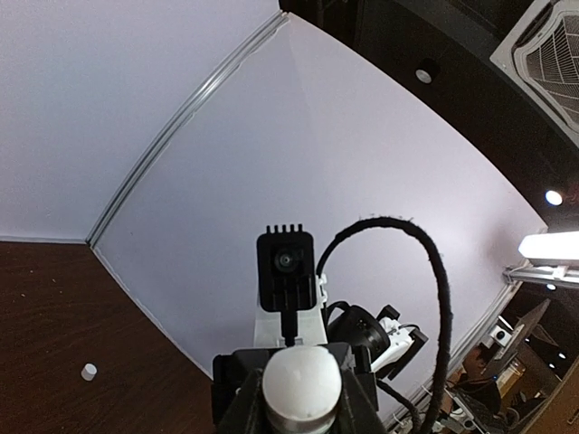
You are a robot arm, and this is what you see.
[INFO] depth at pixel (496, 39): 145.2 centimeters.
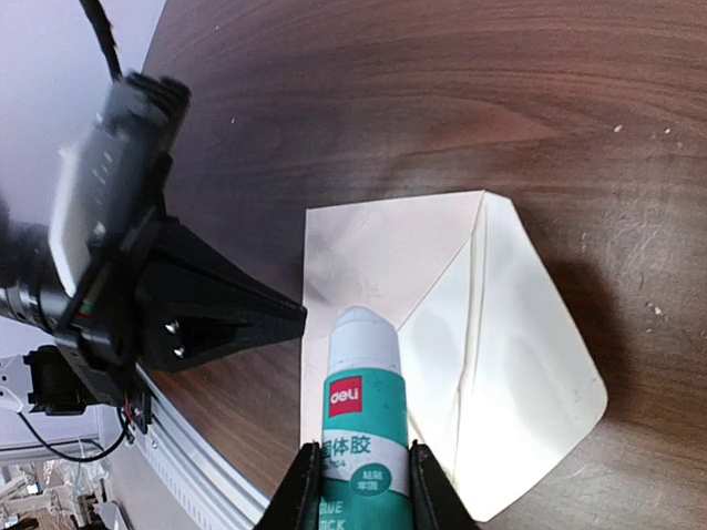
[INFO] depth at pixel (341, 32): 22.1 centimeters.
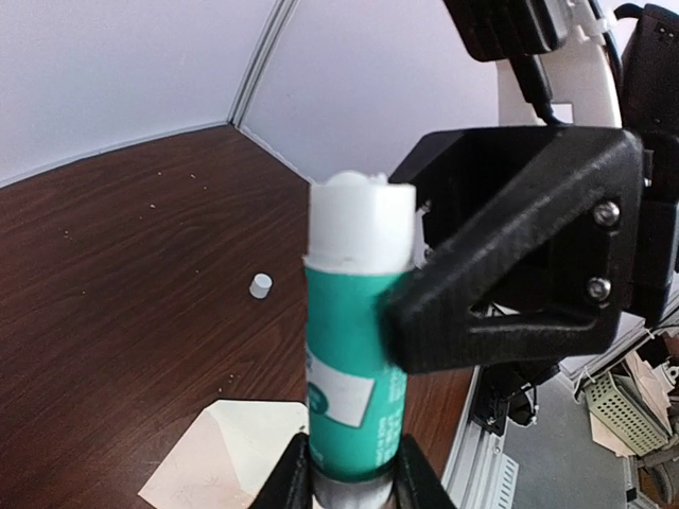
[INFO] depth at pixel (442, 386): 49.7 centimeters.
